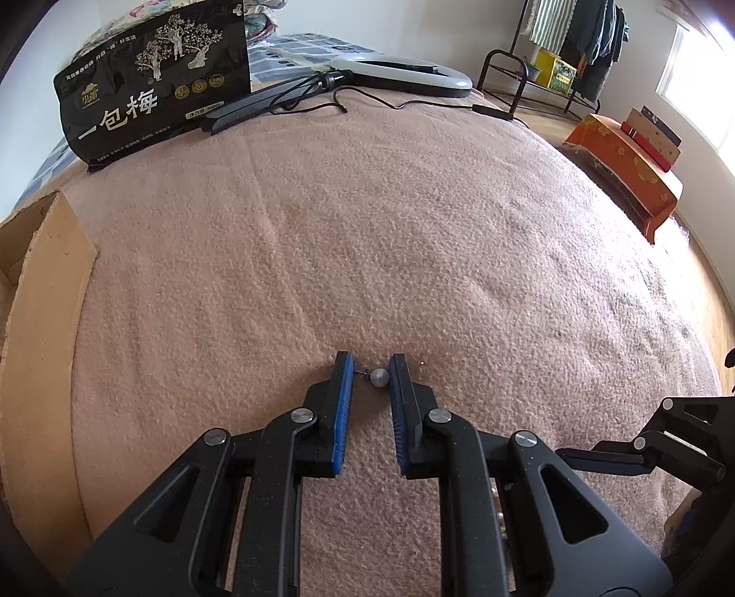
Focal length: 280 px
Q1. For the spot at (x=507, y=291) and the spot at (x=416, y=190), which is farther from the camera?
A1. The spot at (x=416, y=190).

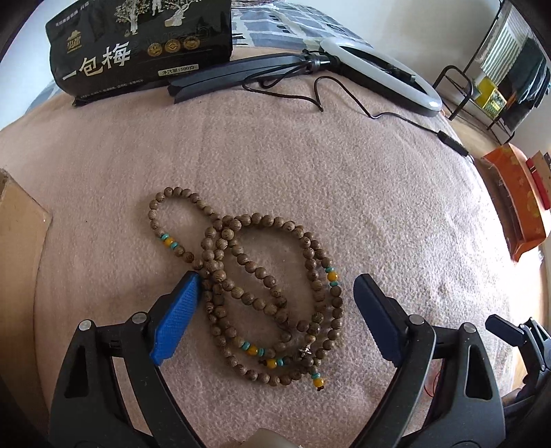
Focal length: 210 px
Q2. For the spot at (x=446, y=250) and the spot at (x=310, y=248), which is farther from the camera?
A2. The spot at (x=446, y=250).

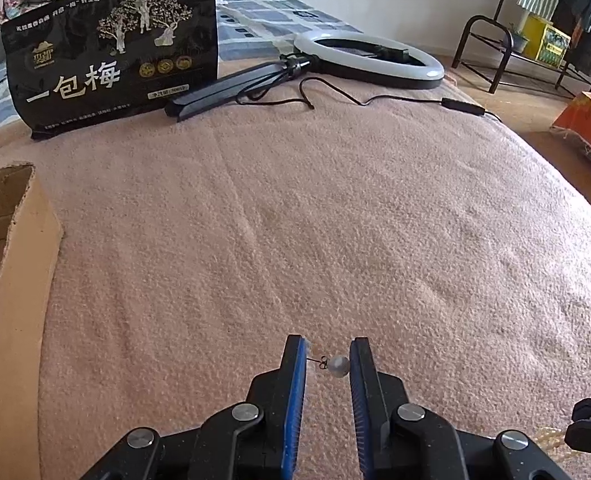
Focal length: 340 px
Q3. For the spot at (x=166, y=352) and the spot at (x=438, y=24), which is farther from the camera?
A3. The spot at (x=438, y=24).

